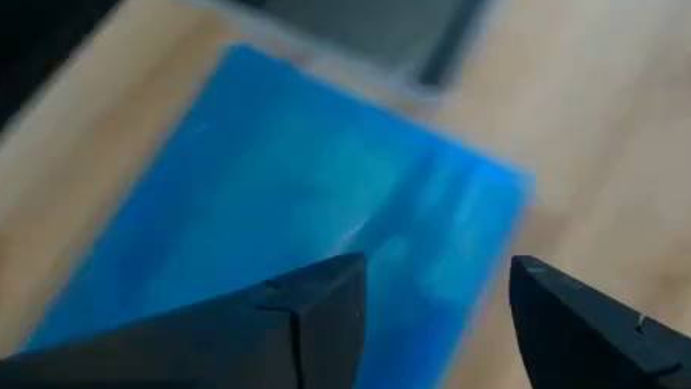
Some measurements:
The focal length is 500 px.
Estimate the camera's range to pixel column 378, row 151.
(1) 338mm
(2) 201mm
2
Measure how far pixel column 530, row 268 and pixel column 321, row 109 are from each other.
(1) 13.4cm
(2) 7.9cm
1
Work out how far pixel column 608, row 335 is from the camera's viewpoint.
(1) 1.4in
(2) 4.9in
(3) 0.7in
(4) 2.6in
4
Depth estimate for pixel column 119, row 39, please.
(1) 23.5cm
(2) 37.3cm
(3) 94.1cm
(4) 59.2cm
1
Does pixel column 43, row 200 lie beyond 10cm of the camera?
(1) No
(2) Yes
2
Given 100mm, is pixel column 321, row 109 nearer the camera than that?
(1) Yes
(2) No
2
